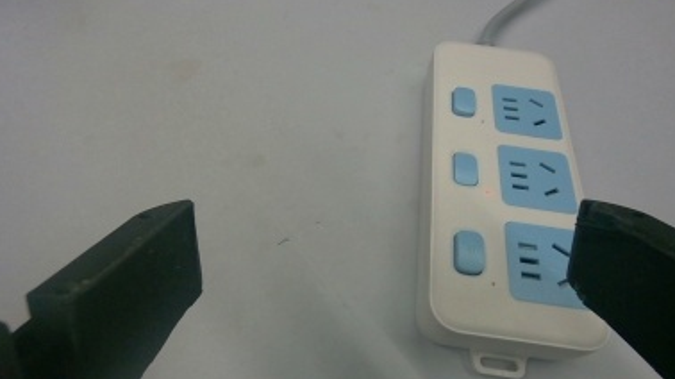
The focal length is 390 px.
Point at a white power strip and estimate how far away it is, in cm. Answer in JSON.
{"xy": [500, 308], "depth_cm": 14.7}
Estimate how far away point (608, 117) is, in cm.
24.3
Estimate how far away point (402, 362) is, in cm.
16.2
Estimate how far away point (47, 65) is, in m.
0.238
